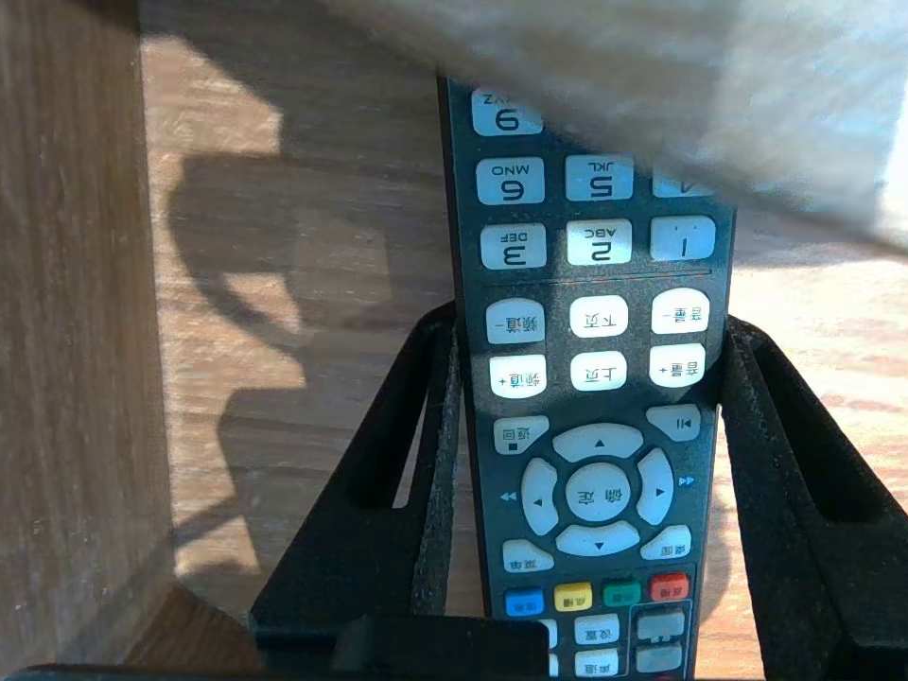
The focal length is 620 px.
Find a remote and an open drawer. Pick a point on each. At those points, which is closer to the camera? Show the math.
Remote: at (599, 445), depth ≈ 12.5 cm
Open drawer: at (29, 377), depth ≈ 9.6 cm
Comparison: 9.6 < 12.5
Answer: open drawer
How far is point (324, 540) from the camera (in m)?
0.079
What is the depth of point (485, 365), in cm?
11.8
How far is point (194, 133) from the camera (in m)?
0.124
